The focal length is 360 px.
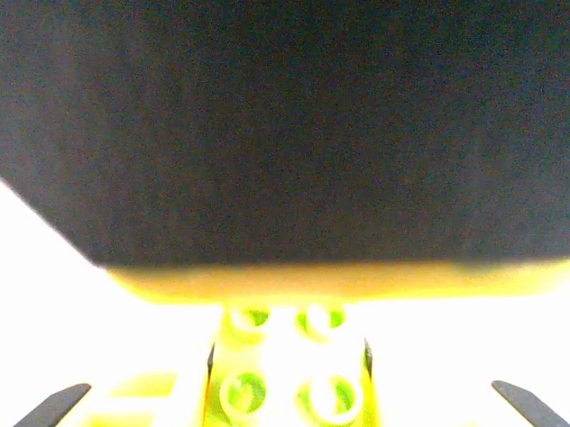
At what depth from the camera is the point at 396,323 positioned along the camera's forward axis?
191 mm

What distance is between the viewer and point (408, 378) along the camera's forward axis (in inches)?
2.72

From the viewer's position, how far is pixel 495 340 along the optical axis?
18.7 cm

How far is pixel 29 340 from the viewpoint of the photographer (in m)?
0.176

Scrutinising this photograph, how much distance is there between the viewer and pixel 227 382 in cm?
6.7

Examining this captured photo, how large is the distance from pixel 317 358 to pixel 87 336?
0.512ft

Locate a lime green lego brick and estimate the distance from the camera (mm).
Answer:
(282,390), 67 mm

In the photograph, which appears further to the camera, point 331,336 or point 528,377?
point 528,377

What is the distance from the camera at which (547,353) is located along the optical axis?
18.5cm

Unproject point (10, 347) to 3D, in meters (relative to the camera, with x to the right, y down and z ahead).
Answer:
(-0.136, 0.066, 0.174)

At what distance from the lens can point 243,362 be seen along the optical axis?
0.071 m

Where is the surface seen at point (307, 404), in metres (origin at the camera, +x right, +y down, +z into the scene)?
(0.004, 0.035, 0.066)

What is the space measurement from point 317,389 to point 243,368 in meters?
0.015

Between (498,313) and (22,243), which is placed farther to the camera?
(22,243)

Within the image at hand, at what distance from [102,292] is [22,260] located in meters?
0.058

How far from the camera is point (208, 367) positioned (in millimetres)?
68

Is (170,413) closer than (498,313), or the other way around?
(170,413)

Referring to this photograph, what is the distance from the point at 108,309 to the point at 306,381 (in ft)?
0.520
